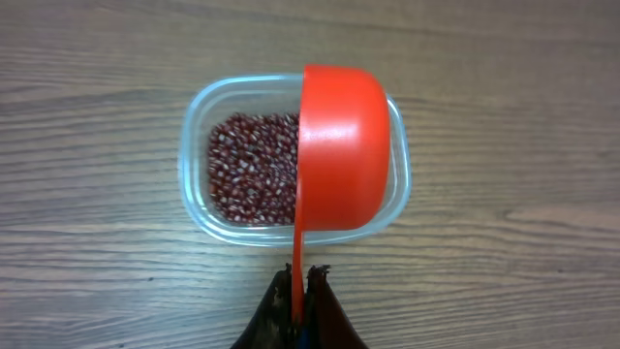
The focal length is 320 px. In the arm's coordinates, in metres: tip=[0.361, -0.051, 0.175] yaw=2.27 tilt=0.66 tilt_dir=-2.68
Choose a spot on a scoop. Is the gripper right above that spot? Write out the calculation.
Scoop: pixel (343, 148)
Going straight down, the gripper lands at: (269, 257)
Error right in the picture ≈ 0.009 m
Error up in the picture ≈ 0.041 m
Picture right, in the arm's axes = (cos(yaw), sin(yaw)) = (cos(2.27), sin(2.27)) = (-0.644, 0.765)
Picture up, in the arm's axes = (-sin(yaw), cos(yaw)) = (-0.765, -0.644)
Move = error right · picture right + error up · picture up = 0.009 · (-0.644, 0.765) + 0.041 · (-0.765, -0.644) = (-0.037, -0.020) m
Target = tip + move = (0.361, -0.051) + (-0.037, -0.020) = (0.324, -0.071) m
Length of the move = √((-0.037)² + (-0.020)²) = 0.042 m
Lined up (within 0.02 m)? 0.042 ≥ 0.02, so no
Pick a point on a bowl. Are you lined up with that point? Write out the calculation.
Bowl: pixel (265, 93)
Going straight down, the gripper lands at: (269, 257)
Error right in the picture ≈ -0.010 m
Error up in the picture ≈ 0.120 m
Picture right, in the arm's axes = (cos(yaw), sin(yaw)) = (cos(2.27), sin(2.27)) = (-0.644, 0.765)
Picture up, in the arm's axes = (-sin(yaw), cos(yaw)) = (-0.765, -0.644)
Move = error right · picture right + error up · picture up = -0.010 · (-0.644, 0.765) + 0.120 · (-0.765, -0.644) = (-0.085, -0.085) m
Target = tip + move = (0.361, -0.051) + (-0.085, -0.085) = (0.276, -0.136) m
Length of the move = √((-0.085)² + (-0.085)²) = 0.120 m
Lined up (within 0.02 m)? 0.120 ≥ 0.02, so no
